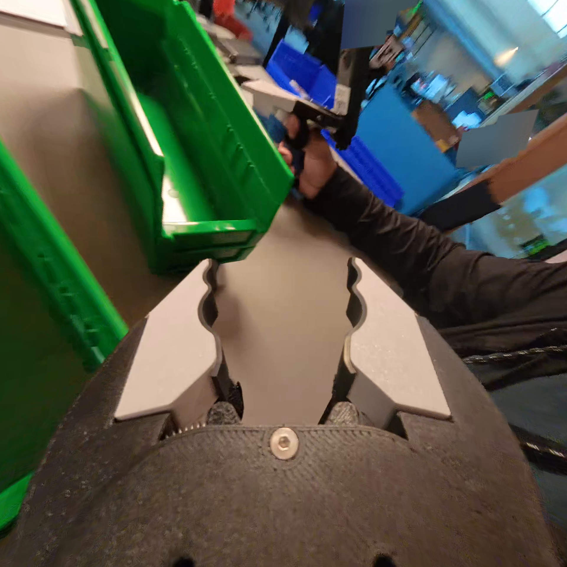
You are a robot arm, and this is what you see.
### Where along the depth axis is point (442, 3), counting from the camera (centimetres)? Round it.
Point (442, 3) sits about 417 cm away.

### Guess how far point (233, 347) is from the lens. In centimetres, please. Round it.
23 cm from the camera.

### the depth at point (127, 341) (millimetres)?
That's 79 mm.

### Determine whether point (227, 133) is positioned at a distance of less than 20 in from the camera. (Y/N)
Y

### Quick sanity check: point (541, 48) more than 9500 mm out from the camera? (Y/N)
N

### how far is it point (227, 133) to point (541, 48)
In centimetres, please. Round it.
They're about 710 cm apart.

